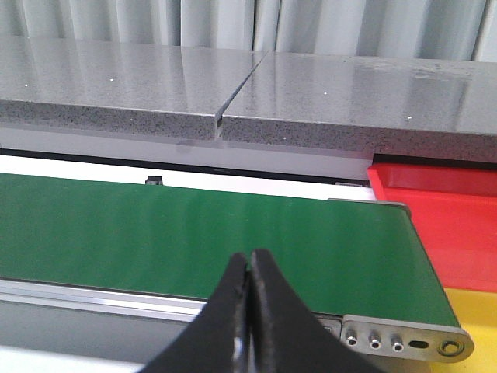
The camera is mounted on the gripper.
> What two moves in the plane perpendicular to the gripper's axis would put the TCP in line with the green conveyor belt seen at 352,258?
Right 3.2 inches / down 3.7 inches
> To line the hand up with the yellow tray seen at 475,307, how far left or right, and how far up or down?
Right 7.5 inches / down 5.7 inches
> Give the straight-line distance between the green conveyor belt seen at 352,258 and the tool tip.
8.0 inches
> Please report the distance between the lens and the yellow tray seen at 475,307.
12.8 inches
